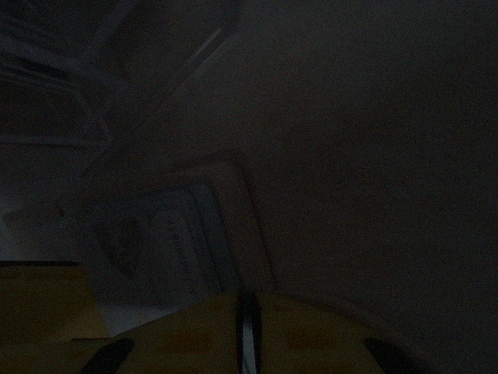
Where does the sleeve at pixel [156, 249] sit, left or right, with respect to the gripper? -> Left
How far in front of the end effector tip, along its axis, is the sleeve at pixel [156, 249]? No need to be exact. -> 1cm
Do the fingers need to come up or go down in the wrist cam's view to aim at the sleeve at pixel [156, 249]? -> Up
